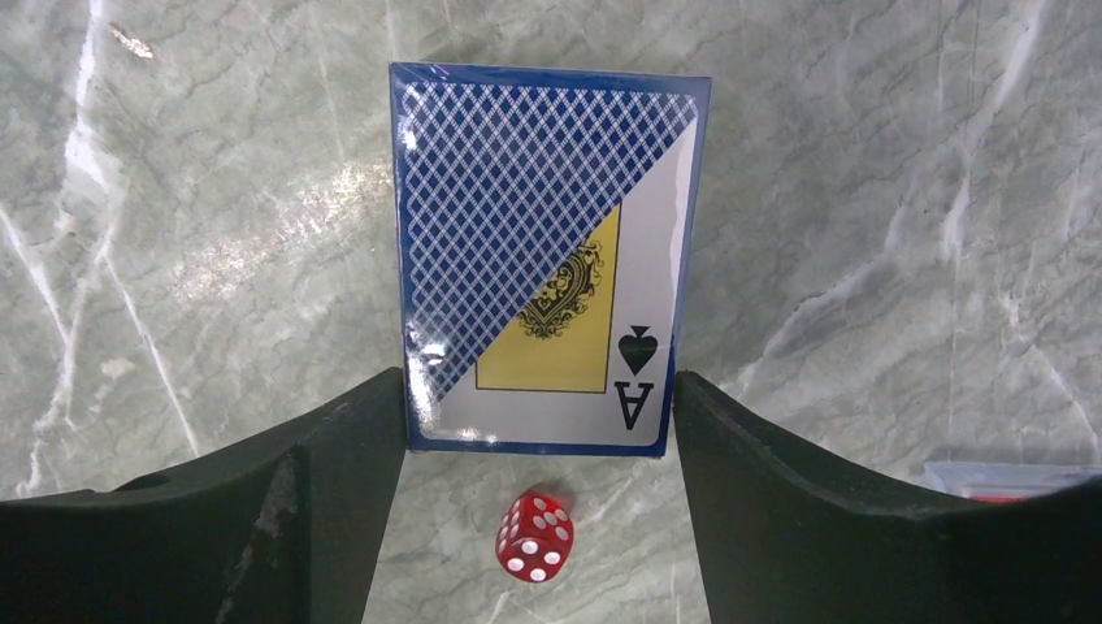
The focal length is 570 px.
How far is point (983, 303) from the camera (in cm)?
15.4
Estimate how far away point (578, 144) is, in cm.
11.4
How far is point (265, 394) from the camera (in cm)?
15.8
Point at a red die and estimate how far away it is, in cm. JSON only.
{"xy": [533, 542], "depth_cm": 15.8}
